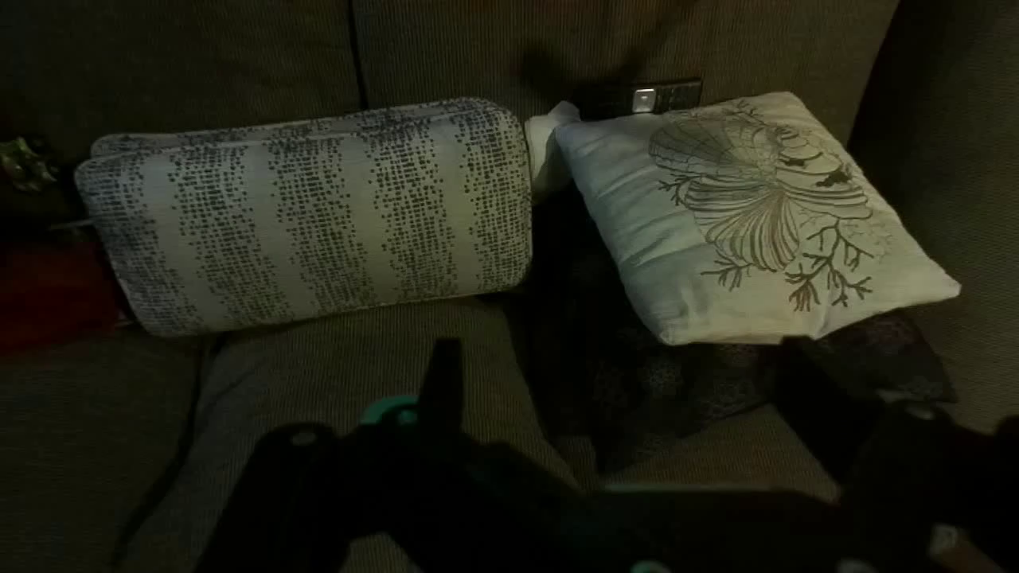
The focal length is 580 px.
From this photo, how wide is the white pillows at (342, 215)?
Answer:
Approx. 279mm
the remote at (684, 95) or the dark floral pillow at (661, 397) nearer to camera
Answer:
The dark floral pillow
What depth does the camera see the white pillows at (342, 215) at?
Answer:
Approx. 758mm
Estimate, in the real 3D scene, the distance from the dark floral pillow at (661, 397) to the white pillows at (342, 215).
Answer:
Approx. 479mm
